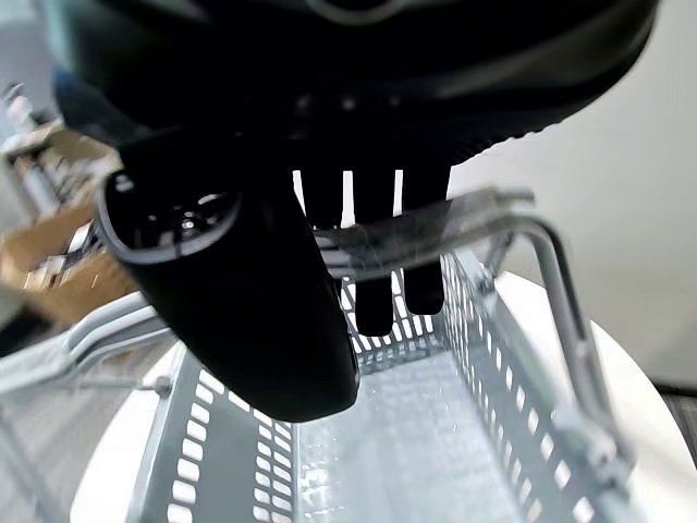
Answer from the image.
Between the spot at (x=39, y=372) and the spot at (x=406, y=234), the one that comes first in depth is the spot at (x=406, y=234).
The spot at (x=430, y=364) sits 0.42 metres from the camera.
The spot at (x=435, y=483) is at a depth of 0.32 metres.
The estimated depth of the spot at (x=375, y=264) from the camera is 0.09 metres.
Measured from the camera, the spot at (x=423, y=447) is 0.35 metres away.
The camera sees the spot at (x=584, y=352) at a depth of 0.19 metres.
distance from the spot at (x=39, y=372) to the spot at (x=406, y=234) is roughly 0.16 metres
